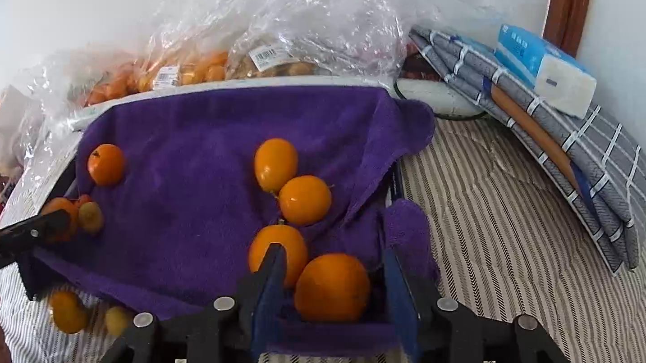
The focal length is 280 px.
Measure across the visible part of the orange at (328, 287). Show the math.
Real size ≈ 3.7 cm
Opposite edges: (294, 287), (371, 287)
Size in pixels = 371 - 294 = 77 px
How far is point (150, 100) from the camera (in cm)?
25.6
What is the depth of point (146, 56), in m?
0.339
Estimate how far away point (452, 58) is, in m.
0.241
